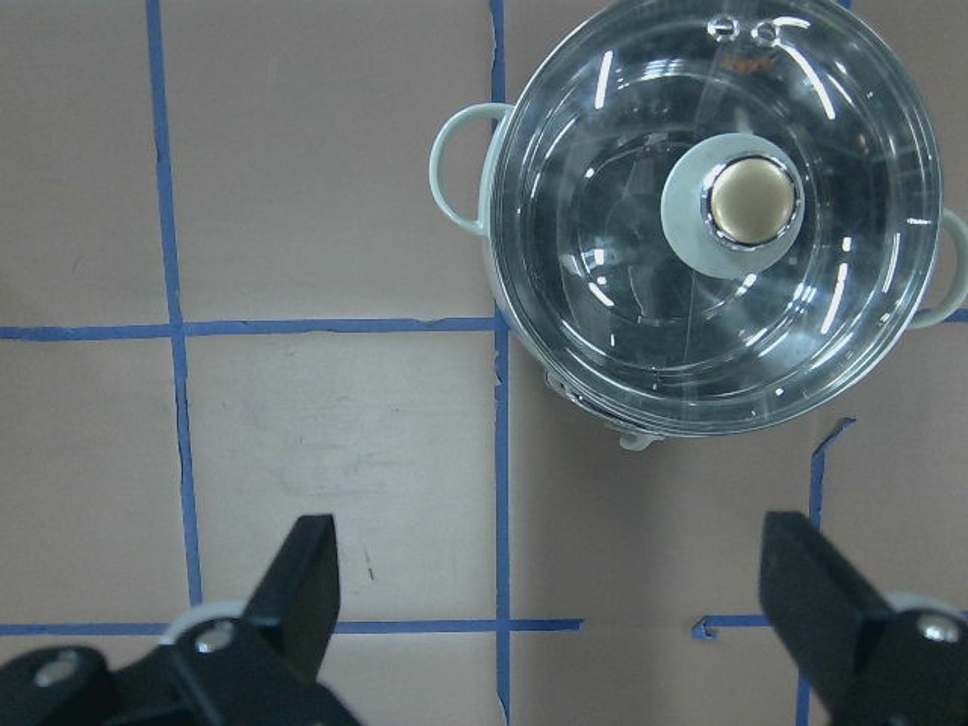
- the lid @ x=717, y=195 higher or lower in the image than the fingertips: higher
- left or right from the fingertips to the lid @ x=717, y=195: right
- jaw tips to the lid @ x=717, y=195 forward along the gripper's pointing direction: 18 centimeters
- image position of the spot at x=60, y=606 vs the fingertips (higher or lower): lower
